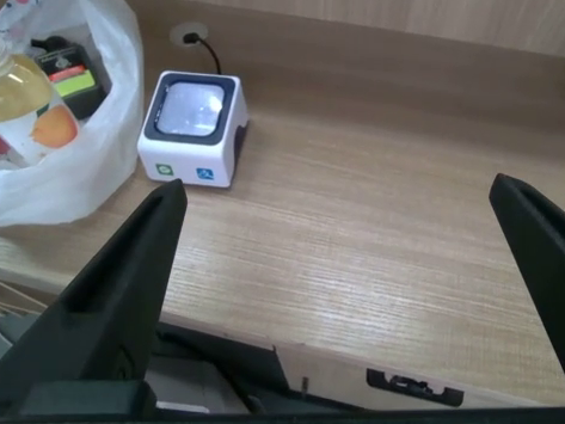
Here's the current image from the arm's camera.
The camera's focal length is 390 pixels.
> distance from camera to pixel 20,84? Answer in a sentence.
The camera is separated from pixel 20,84 by 34.1 centimeters.
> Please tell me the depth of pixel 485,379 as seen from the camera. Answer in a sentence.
The camera is separated from pixel 485,379 by 35.5 centimeters.
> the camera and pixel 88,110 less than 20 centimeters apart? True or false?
false
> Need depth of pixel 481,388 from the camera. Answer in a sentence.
The camera is separated from pixel 481,388 by 35.2 centimeters.
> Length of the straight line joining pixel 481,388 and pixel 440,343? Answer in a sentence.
As the crow flies, pixel 481,388 to pixel 440,343 is 5.3 centimeters.
